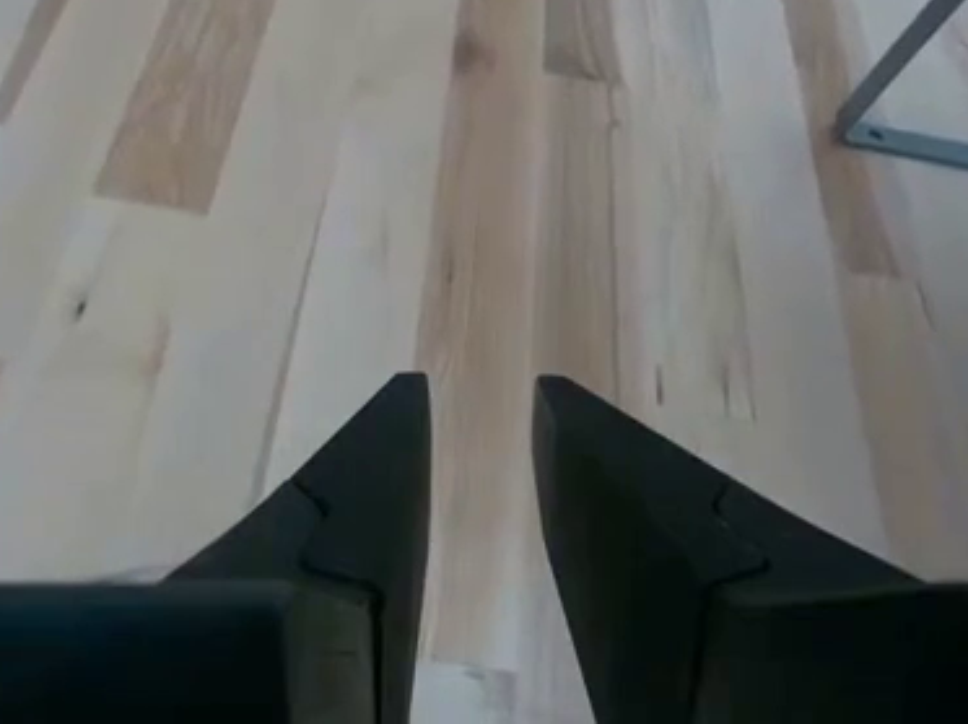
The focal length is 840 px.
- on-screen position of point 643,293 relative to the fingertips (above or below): above
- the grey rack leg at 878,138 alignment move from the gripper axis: 22.0 centimetres to the right, 3.0 centimetres down
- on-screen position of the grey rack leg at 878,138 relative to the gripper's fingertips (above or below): above
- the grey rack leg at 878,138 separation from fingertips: 37.7 centimetres
